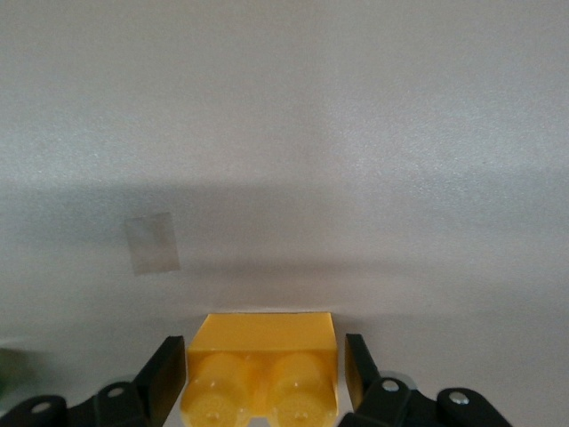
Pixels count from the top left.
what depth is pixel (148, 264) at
17.3 cm
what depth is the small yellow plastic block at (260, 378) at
13.8 cm
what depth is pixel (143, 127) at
16.5 cm
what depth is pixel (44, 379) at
18.1 cm
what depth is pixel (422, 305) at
17.5 cm
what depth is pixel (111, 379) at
18.0 cm
